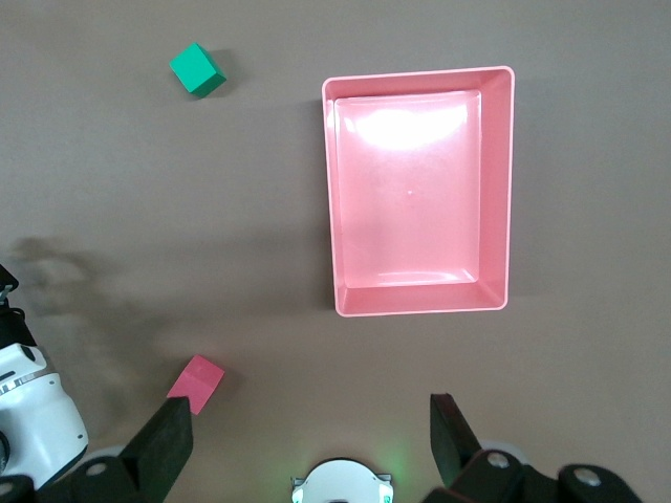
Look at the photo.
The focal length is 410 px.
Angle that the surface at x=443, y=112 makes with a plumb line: 89 deg
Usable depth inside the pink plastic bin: 0.094 metres
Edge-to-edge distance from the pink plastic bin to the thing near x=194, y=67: 0.147 metres
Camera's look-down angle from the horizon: 77 deg
